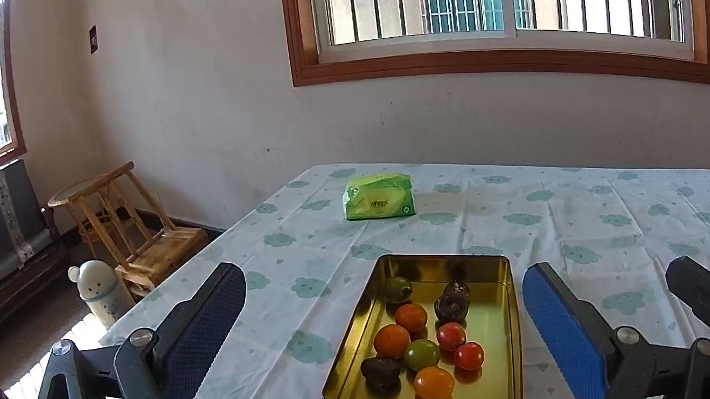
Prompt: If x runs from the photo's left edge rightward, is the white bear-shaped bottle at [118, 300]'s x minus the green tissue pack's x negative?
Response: Yes

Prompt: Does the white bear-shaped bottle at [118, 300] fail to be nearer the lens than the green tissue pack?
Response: Yes

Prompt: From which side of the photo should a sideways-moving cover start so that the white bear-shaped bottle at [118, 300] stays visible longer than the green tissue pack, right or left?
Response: Right

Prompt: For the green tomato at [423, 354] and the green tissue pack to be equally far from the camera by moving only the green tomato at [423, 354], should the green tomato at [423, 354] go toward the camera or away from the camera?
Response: Away from the camera

